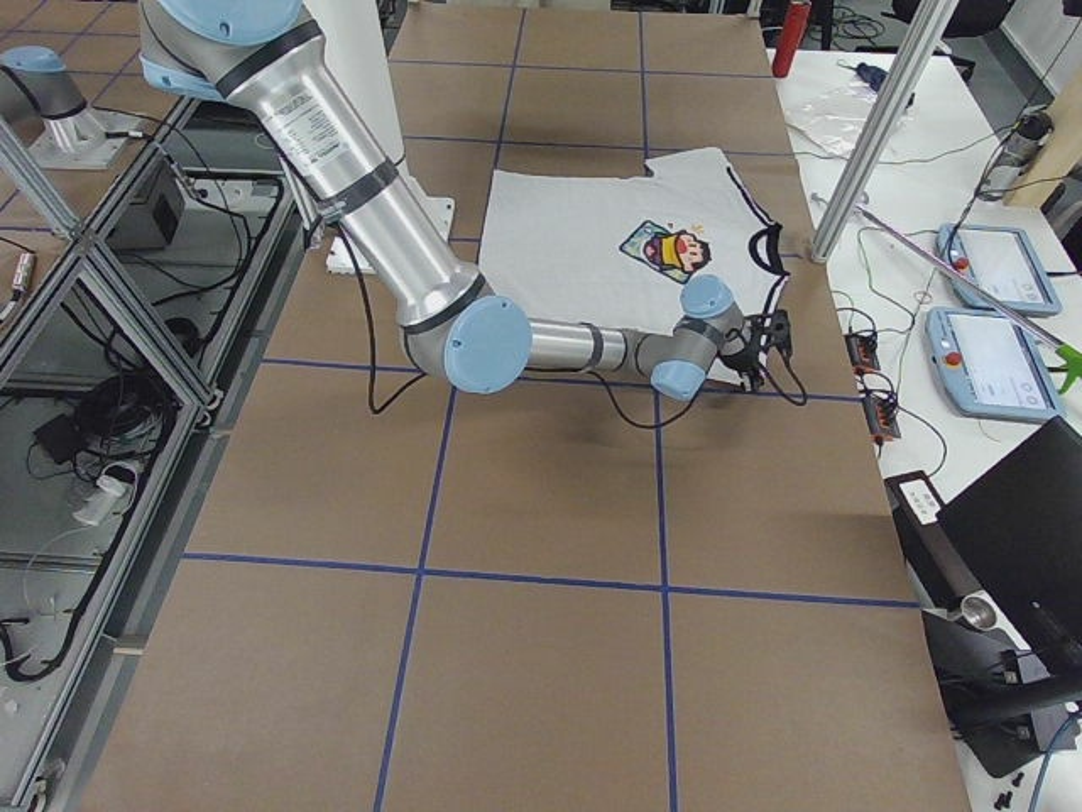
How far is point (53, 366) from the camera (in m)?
2.168
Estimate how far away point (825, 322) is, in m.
1.337
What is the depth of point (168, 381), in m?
1.983
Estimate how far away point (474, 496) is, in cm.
110.0
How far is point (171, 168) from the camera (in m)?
1.838
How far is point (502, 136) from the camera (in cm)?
172.9
